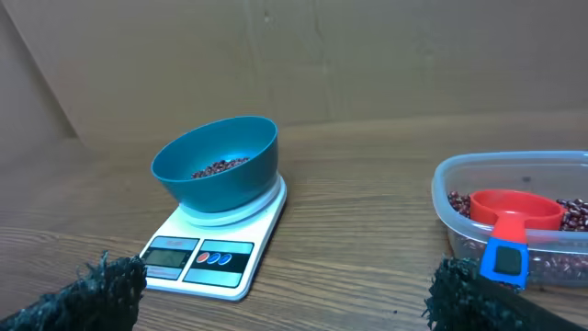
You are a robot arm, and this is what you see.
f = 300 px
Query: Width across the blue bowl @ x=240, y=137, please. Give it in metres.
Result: 0.136 m
